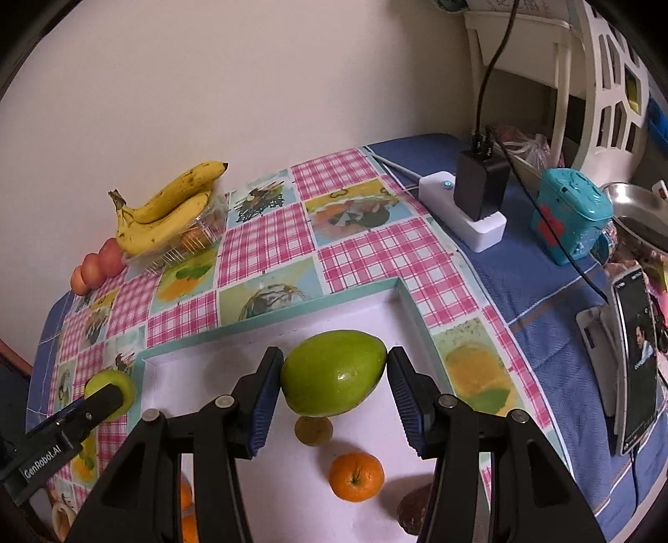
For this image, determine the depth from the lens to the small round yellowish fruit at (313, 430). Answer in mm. In camera coordinates, the small round yellowish fruit at (313, 430) has a depth of 156mm.
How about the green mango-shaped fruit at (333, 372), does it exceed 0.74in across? yep
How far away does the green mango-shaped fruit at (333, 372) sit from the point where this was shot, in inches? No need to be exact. The green mango-shaped fruit at (333, 372) is at a depth of 4in.
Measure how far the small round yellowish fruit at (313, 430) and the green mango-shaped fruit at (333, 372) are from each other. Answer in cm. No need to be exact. The segment joining the small round yellowish fruit at (313, 430) and the green mango-shaped fruit at (333, 372) has a length of 8cm.
